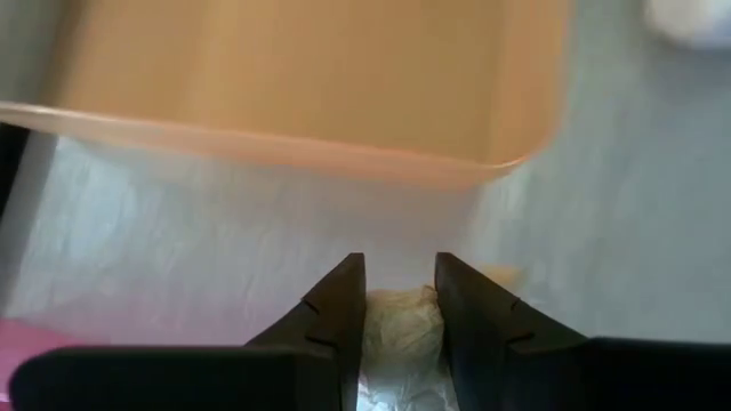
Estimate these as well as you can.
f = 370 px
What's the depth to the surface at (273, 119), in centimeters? 18.0 cm
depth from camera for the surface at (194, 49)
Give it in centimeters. 19.3 cm
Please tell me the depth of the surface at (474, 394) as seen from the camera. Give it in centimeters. 7.4 cm
